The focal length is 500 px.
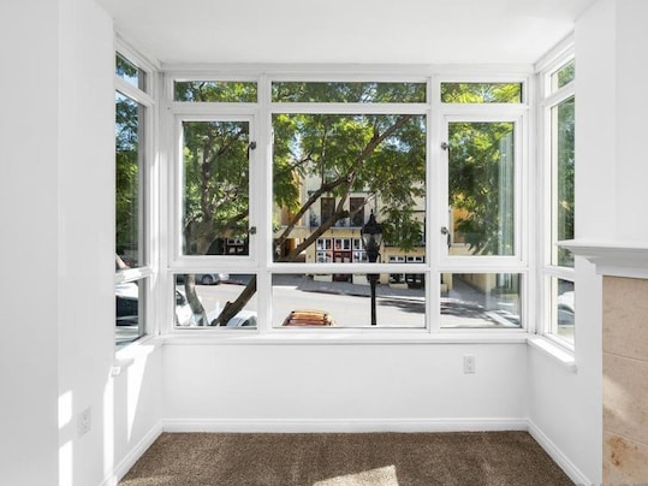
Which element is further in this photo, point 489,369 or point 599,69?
point 489,369

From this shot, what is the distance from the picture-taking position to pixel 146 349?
305 centimetres

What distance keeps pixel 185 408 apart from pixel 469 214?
90.9 inches

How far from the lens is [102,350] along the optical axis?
2549 millimetres

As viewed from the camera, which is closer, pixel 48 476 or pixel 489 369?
pixel 48 476

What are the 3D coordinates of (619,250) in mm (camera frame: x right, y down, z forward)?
(1209, 32, 1984)

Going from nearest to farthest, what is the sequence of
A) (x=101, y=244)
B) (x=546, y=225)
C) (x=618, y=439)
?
(x=618, y=439) < (x=101, y=244) < (x=546, y=225)

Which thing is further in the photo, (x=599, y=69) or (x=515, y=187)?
(x=515, y=187)

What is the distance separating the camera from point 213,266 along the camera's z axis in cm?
341

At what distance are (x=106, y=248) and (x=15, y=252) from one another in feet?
1.59

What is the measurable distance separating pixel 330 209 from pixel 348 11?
1.32 meters

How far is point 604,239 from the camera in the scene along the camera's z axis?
230 centimetres

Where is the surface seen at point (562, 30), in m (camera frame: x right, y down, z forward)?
(1.31, -1.17, 2.70)

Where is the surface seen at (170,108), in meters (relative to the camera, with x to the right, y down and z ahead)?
(-1.03, -0.90, 3.40)

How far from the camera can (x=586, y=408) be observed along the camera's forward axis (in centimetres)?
248

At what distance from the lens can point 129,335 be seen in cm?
308

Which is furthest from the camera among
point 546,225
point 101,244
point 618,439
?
point 546,225

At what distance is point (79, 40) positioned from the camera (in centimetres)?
232

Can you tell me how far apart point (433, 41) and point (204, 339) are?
235cm

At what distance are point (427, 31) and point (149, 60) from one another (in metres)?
1.73

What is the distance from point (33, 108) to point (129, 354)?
4.66 feet

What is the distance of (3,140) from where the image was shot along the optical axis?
84.4 inches

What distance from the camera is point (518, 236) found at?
335 centimetres
